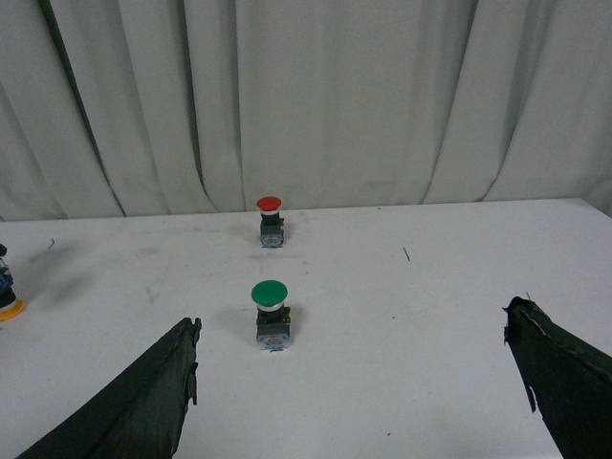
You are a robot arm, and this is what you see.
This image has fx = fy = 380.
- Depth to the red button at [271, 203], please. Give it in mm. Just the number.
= 616
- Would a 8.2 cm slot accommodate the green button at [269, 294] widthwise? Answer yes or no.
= yes
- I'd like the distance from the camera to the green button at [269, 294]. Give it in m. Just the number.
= 0.418
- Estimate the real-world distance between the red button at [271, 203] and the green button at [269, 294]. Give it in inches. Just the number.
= 9.1
